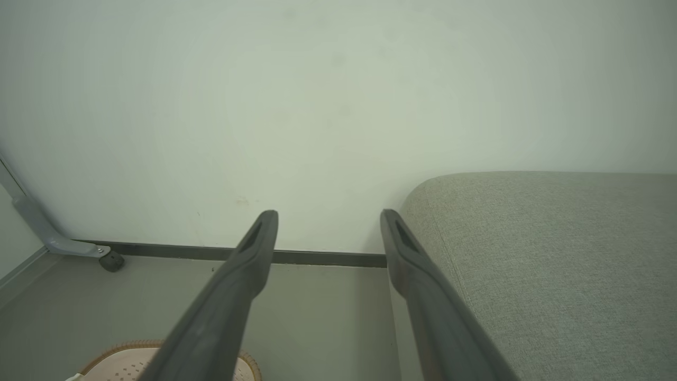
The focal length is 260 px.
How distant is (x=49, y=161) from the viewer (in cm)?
59.8

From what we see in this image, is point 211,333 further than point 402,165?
No

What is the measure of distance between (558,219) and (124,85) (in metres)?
0.733

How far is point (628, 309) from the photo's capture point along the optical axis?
0.654 ft

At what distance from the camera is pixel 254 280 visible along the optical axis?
84 mm

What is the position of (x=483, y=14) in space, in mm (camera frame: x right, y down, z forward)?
(203, -276, 356)

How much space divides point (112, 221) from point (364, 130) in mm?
724

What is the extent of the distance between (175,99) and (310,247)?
1.411 feet

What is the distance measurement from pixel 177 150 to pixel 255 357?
46.2 cm

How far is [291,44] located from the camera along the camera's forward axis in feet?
1.343

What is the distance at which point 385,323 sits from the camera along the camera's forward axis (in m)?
0.561

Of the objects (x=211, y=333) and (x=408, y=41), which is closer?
(x=211, y=333)

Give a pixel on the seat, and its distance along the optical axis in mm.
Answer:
[555,254], 258 mm

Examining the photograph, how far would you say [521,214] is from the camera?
31.7 cm

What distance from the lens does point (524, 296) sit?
233 millimetres

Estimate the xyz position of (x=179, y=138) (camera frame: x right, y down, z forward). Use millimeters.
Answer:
(-331, -147, 530)

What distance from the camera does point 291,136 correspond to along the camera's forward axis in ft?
1.644
